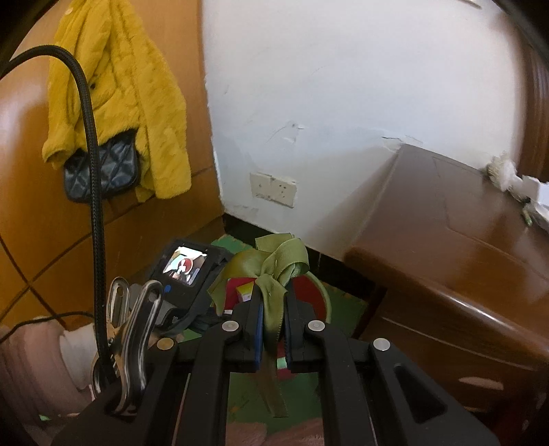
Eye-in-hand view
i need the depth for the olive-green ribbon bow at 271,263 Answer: 12.3 cm
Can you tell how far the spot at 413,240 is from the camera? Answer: 11.8 cm
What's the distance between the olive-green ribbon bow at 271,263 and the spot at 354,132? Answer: 43.2 cm
